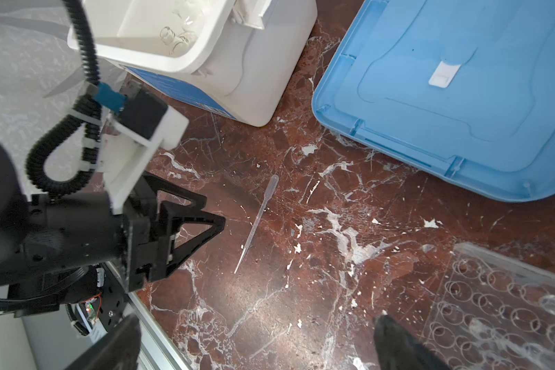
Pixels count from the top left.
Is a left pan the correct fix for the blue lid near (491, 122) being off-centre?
no

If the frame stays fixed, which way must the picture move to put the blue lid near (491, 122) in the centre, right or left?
left

